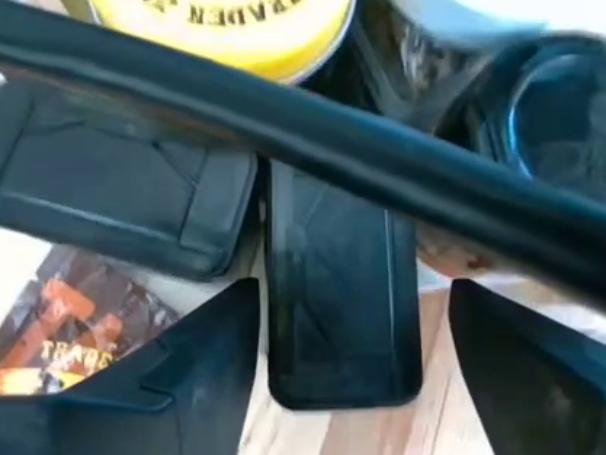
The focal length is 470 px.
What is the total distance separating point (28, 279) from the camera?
167mm

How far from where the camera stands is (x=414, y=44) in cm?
9.6

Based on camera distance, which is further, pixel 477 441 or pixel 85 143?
pixel 477 441

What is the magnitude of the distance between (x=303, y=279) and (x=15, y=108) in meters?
0.065

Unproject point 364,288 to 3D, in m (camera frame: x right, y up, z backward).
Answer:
(0.012, -0.012, -0.093)

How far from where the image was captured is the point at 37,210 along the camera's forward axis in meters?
0.090

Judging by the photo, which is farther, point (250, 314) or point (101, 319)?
point (101, 319)

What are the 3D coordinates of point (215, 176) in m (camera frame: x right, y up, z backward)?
(-0.017, 0.010, -0.093)

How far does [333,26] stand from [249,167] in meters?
0.031

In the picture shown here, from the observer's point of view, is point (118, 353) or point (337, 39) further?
point (118, 353)

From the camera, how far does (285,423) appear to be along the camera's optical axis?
16.5 cm

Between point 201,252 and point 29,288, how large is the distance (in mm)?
109

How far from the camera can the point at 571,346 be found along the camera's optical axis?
7.1cm

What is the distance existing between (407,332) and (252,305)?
3.1 centimetres

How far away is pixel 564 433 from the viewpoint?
0.065 metres

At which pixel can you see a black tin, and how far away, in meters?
[340,288], 0.093 meters

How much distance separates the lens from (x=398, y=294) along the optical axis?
9.4 cm

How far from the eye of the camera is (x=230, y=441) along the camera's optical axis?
3.26 inches
